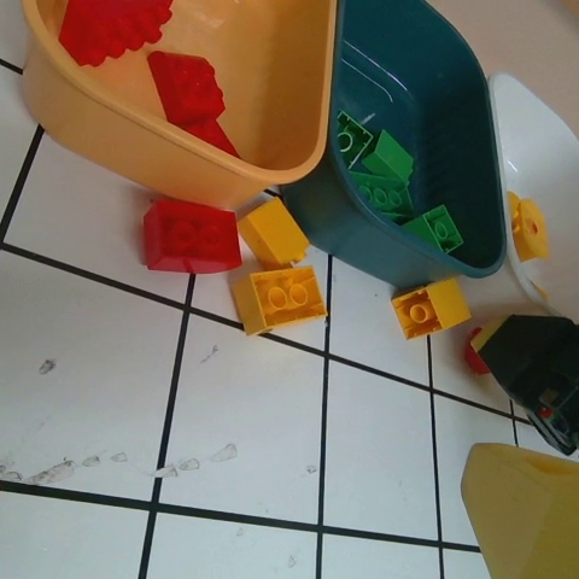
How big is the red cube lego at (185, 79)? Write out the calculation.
Actual size: about 4.3 cm
Opposite edges: (177, 54), (200, 121)
Size in pixels = sqrt((200 - 177)^2 + (121 - 54)^2) = 71 px
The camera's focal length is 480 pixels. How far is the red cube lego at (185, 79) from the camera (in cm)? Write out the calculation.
Distance = focal length * actual size / size in pixels = 480 * 4.3 / 71 = 29.1 cm
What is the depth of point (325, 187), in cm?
27.7
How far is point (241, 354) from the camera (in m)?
0.269
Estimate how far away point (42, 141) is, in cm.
24.7
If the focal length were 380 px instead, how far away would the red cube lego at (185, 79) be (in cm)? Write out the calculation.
Distance = focal length * actual size / size in pixels = 380 * 4.3 / 71 = 23.0 cm
